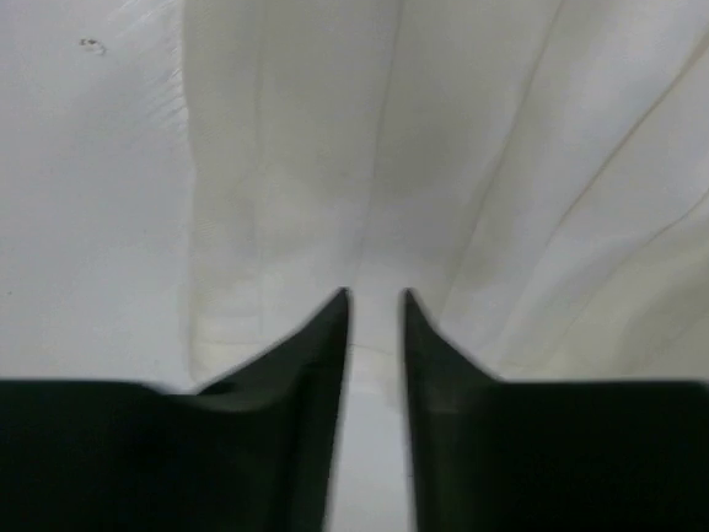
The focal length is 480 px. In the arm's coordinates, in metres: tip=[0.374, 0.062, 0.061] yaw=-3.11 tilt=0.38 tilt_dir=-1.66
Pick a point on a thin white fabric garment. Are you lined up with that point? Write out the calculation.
Thin white fabric garment: pixel (528, 133)
Spot straight below the gripper: (372, 224)
Error right in the image: about 0.057 m
Error up in the image: about 0.036 m
Image right, in the arm's axes = (cos(yaw), sin(yaw)) = (cos(-3.11), sin(-3.11)) = (-1.000, -0.032)
Image up, in the arm's axes = (-sin(yaw), cos(yaw)) = (0.032, -1.000)
Move = error right * image right + error up * image up = 0.057 * (-1.000, -0.032) + 0.036 * (0.032, -1.000) = (-0.056, -0.038) m
New position = tip + move = (0.374, 0.062) + (-0.056, -0.038) = (0.318, 0.024) m
Length of the move = sqrt((-0.056)^2 + (-0.038)^2) = 0.068 m
Lined up (within 0.02 m)? 0.068 >= 0.02, so no
